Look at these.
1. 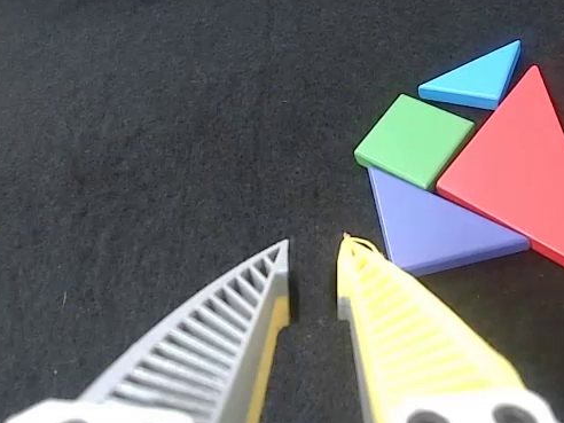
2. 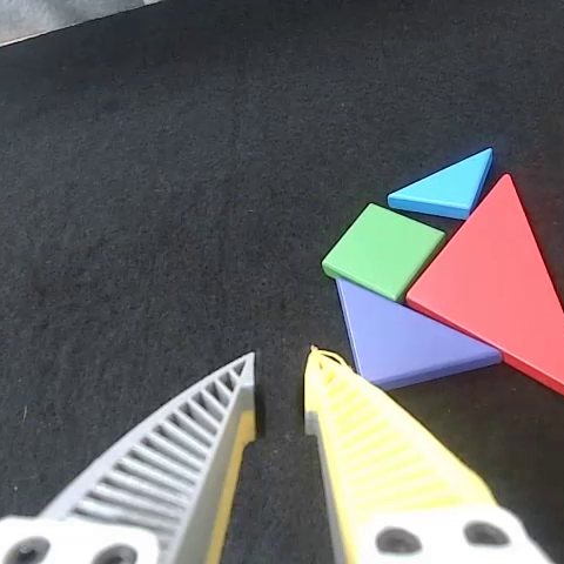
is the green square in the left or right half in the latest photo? Right
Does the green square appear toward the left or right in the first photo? Right
